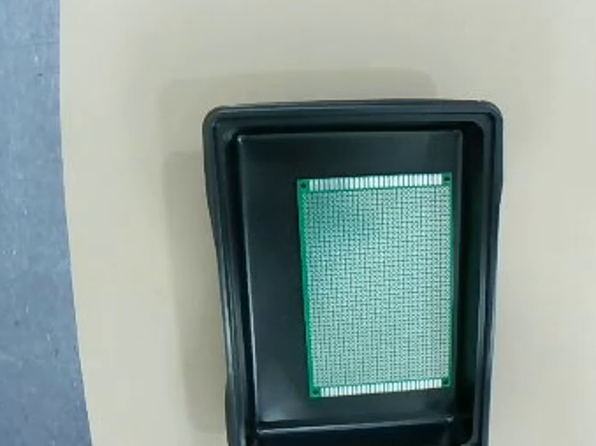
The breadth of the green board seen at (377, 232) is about 0.08 m.
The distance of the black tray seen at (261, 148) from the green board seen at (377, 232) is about 0.07 m.
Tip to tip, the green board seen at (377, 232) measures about 0.12 m.
